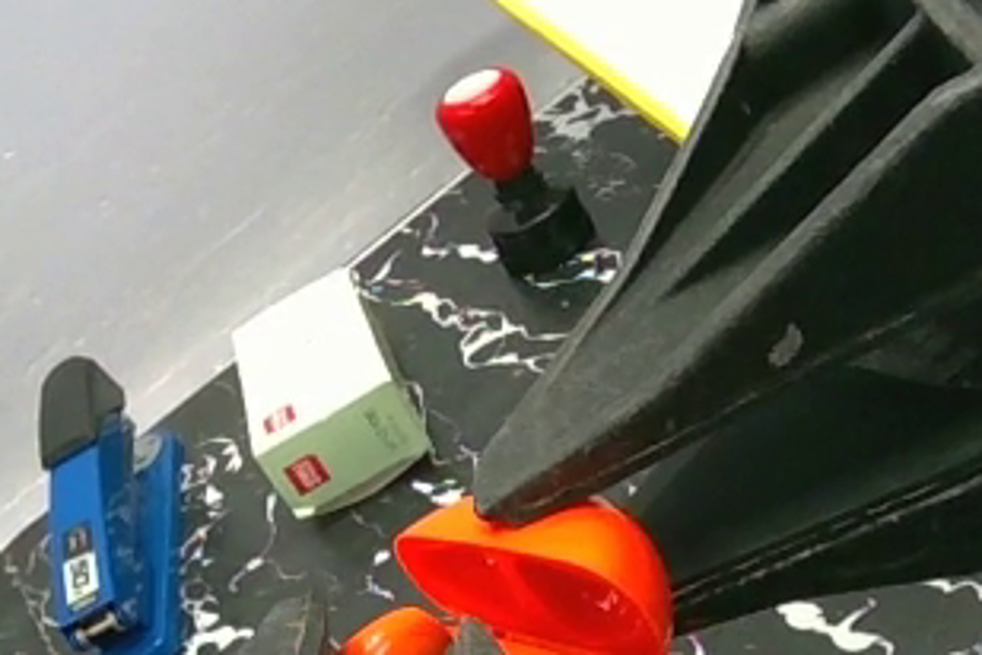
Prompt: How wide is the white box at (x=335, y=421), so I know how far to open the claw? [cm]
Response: 5.7 cm

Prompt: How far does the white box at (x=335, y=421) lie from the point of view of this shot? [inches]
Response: 16.9 in

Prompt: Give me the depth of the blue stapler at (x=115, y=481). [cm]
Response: 47.5 cm

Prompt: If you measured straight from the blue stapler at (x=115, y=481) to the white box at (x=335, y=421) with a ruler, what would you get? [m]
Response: 0.100 m

